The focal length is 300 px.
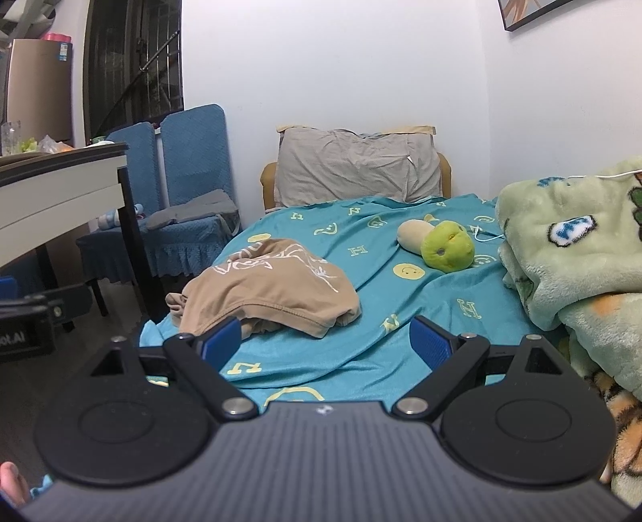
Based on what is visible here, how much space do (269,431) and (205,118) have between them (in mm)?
1574

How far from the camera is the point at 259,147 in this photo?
1359 mm

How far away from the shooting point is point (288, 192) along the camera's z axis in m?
1.192

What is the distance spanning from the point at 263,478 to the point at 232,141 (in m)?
1.529

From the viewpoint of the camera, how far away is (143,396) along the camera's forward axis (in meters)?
0.052

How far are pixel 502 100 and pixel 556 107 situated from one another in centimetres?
35.1

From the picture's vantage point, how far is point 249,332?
41.3 centimetres

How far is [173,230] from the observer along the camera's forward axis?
42.45 inches

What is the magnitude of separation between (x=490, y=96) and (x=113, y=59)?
2313 mm

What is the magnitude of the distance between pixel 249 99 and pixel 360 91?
1.747 feet

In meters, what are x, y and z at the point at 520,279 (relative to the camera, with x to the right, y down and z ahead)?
(0.310, 0.044, 0.405)

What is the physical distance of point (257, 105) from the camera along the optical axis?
1.285 m

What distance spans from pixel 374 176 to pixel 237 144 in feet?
2.361

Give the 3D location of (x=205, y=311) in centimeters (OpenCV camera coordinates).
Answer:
(-17.5, 8.6, 40.1)

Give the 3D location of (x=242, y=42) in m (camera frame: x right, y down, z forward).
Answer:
(-0.414, -1.033, 1.171)

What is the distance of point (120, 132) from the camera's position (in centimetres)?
133.0

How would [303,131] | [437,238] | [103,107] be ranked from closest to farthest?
[437,238] → [303,131] → [103,107]

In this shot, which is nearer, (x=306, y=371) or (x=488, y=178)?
(x=306, y=371)

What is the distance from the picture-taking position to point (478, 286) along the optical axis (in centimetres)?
51.8

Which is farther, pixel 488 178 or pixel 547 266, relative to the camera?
pixel 488 178

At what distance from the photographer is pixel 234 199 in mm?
1477

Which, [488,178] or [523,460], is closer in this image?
[523,460]

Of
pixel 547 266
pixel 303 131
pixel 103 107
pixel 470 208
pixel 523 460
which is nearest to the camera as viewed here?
pixel 523 460
